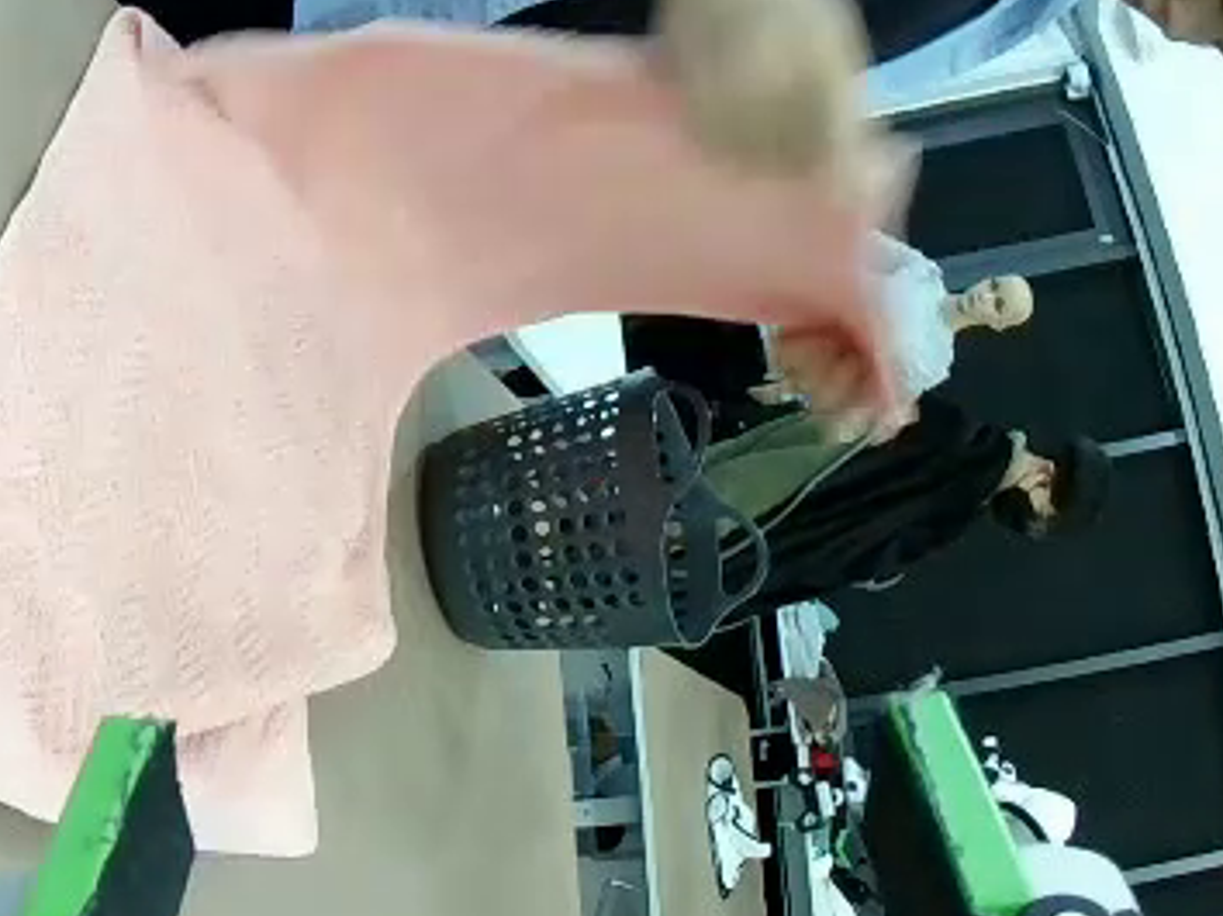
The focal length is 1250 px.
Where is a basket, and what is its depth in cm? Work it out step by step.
Location: (578, 530)
Endpoints: (552, 398), (621, 648)
Apparent size = √((621 - 552)² + (648 - 398)²) = 259 px
Real size ≈ 20.9 cm
Distance = focal length · real size / apparent size = 1250 · 20.9 / 259 = 100.9 cm
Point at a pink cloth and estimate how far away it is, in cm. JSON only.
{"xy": [133, 506], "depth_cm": 63.4}
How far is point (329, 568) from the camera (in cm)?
79.7
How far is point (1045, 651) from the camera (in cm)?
465.5
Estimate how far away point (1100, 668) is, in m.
4.546
